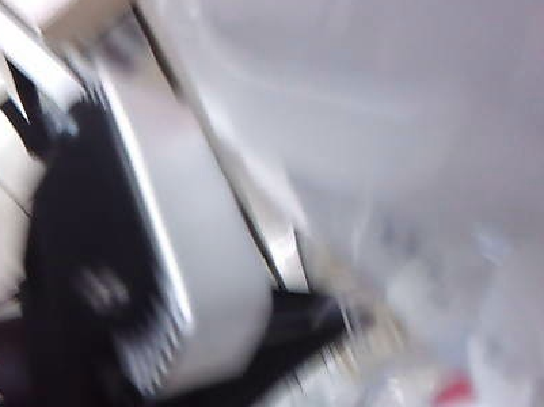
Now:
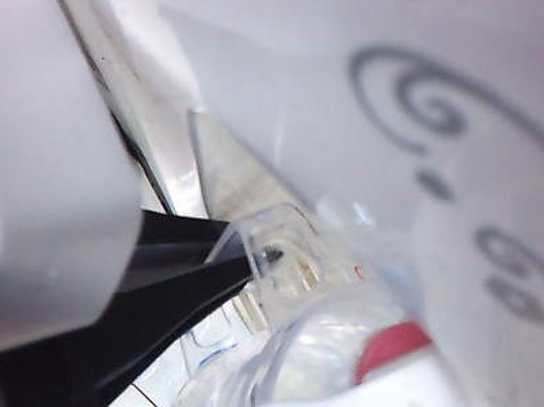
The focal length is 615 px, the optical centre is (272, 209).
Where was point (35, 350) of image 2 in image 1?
[201, 398]
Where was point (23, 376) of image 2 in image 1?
out of view
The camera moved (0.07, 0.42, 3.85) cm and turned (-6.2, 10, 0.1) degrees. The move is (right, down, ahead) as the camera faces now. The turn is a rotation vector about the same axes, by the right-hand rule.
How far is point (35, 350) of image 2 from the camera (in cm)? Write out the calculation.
Same point in image 1: (201, 398)
Lens distortion: small
With the camera's turn undone = (201, 398) rotated by (6.2, -10, -0.1) degrees = (93, 333)
Shift in x = 93 - 35 = 58 px
Pixels from centre = 93 - 272 = -179 px
Depth = (focal length * move right - pixels from centre * move ahead) / shift = (615 * 0.07 - (-179) * 3.85) / 58 = (43.05 - (-689.15)) / 58 = 732.2 / 58 = 12.6 cm
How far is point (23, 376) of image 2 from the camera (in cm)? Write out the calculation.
Same point in image 1: out of view, so can't triangulate
Depth ~ 12.5 cm
